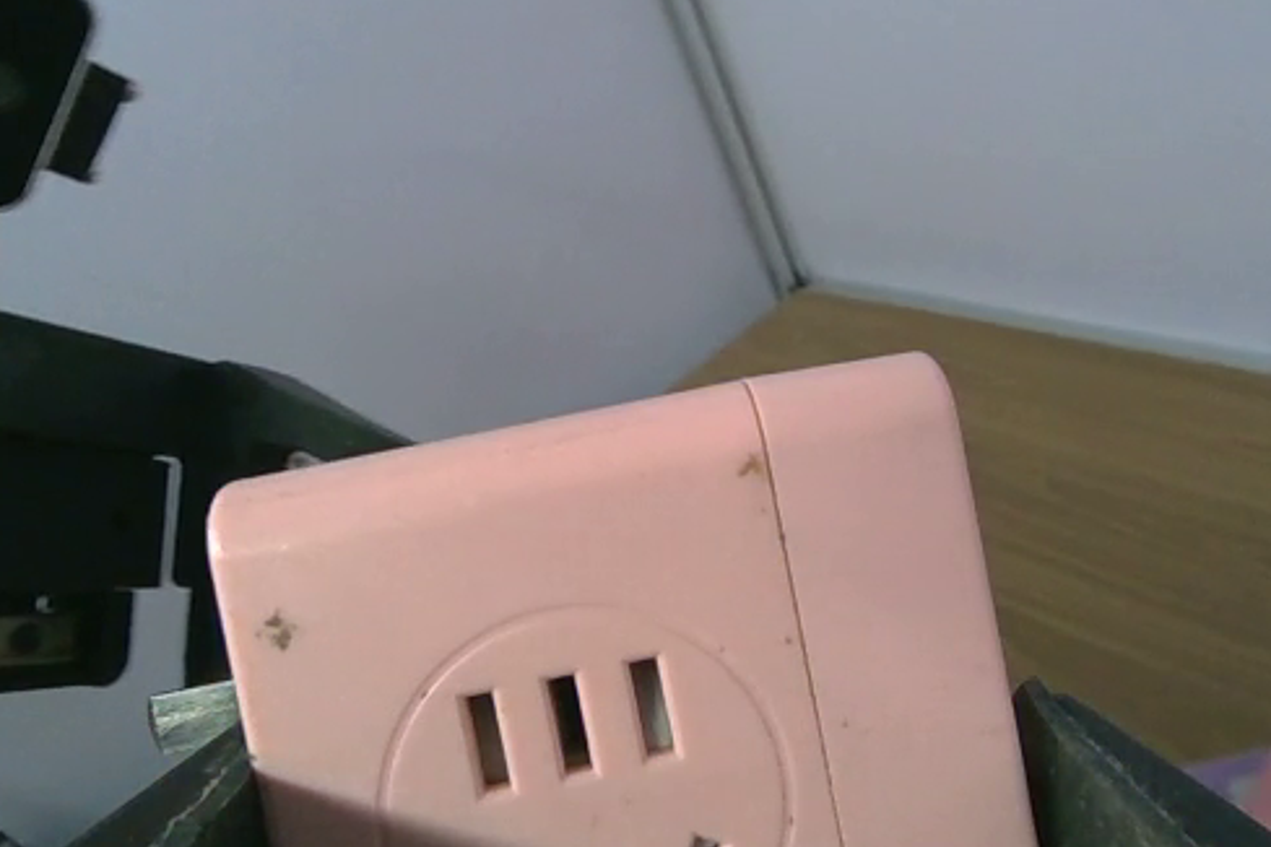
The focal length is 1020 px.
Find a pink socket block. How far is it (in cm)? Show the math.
Position in the image: (630, 723)
Edge pixels: (269, 822), (1005, 683)
Size in the image = sqrt((1005 - 269)**2 + (822 - 683)**2) = 749 px
True size ~ 5.6 cm
Distance = focal length * true size / size in the image = 1020 * 5.6 / 749 = 7.6 cm
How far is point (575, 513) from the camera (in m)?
0.08
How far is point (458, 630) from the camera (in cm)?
7.6
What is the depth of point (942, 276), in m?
0.77
